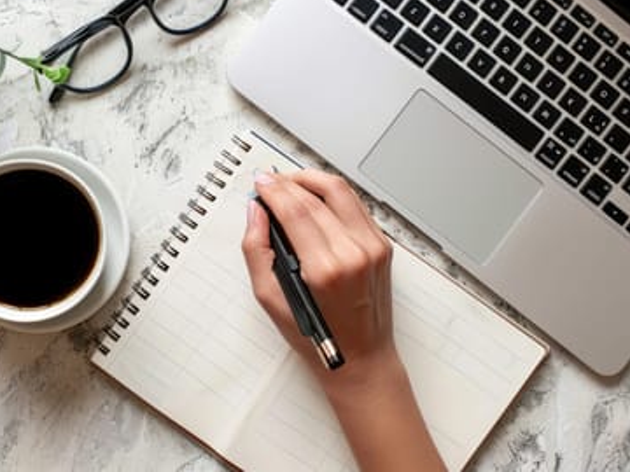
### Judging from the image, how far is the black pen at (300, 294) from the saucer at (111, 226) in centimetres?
About 13.2 cm

